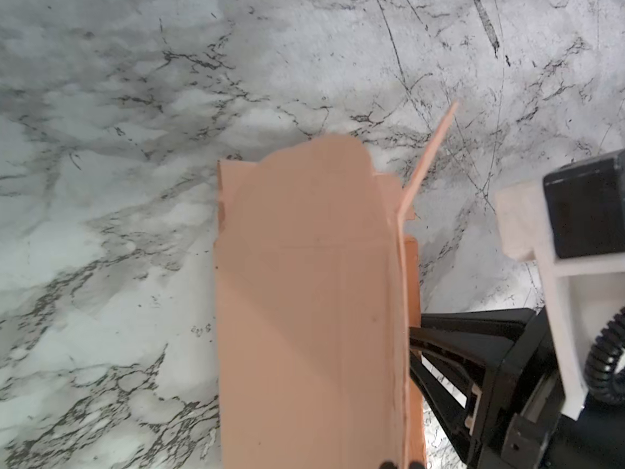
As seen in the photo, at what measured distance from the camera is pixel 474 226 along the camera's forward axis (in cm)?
26.6

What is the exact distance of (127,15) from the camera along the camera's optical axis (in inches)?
9.21

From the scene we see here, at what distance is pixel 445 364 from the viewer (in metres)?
0.156

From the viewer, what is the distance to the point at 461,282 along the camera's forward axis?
25.7cm

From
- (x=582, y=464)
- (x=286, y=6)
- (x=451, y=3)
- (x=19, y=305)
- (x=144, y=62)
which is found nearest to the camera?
(x=582, y=464)

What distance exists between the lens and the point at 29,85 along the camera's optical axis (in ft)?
0.722

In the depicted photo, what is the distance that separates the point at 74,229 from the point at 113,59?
0.283ft

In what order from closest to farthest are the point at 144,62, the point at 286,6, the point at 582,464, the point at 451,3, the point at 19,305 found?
the point at 582,464, the point at 19,305, the point at 144,62, the point at 286,6, the point at 451,3

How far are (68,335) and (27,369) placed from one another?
21mm

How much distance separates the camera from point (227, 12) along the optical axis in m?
0.245

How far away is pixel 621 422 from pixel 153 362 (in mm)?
223

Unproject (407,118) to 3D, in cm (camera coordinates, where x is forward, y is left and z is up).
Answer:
(26.3, -7.1, 7.8)

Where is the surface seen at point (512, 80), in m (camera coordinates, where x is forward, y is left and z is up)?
(0.290, -0.170, 0.122)

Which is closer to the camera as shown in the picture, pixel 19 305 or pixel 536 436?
pixel 536 436

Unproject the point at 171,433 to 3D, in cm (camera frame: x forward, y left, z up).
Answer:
(20.9, 7.3, -10.2)

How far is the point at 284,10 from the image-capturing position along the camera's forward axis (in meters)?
0.253

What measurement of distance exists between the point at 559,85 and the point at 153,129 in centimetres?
32.5

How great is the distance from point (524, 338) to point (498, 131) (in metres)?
0.199

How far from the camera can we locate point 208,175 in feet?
0.757

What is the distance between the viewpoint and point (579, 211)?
0.098 metres

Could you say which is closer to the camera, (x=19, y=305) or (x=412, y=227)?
(x=19, y=305)

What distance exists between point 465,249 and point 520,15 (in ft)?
0.660
